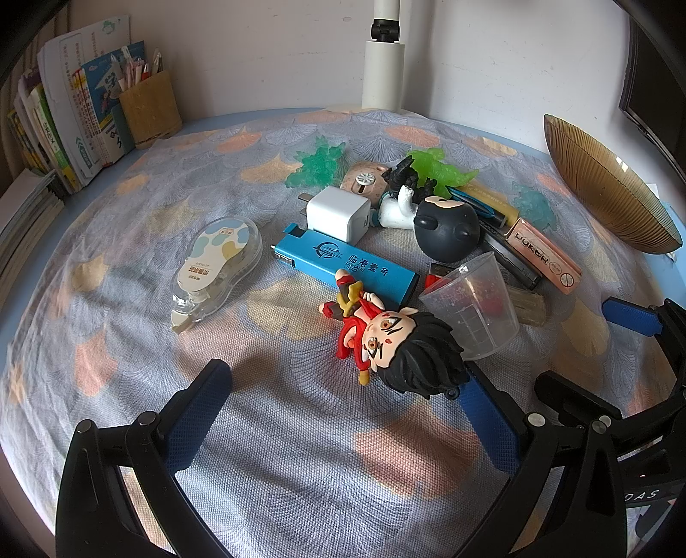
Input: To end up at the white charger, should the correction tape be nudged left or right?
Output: right
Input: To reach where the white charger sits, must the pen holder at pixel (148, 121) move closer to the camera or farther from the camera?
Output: closer
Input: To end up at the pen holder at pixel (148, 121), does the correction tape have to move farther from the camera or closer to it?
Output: farther
